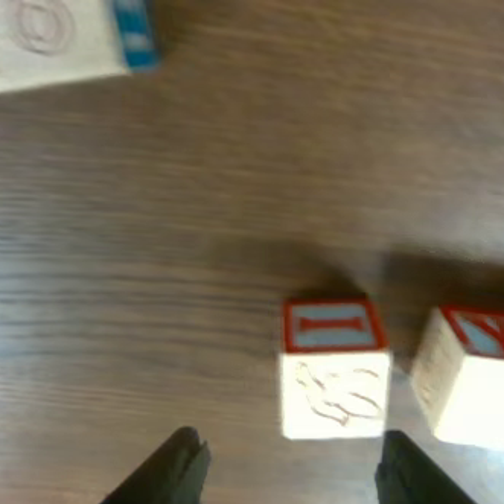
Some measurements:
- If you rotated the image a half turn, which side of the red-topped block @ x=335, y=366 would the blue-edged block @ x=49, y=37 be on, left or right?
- Right.
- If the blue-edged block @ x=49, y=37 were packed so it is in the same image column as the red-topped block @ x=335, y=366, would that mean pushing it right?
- Yes.
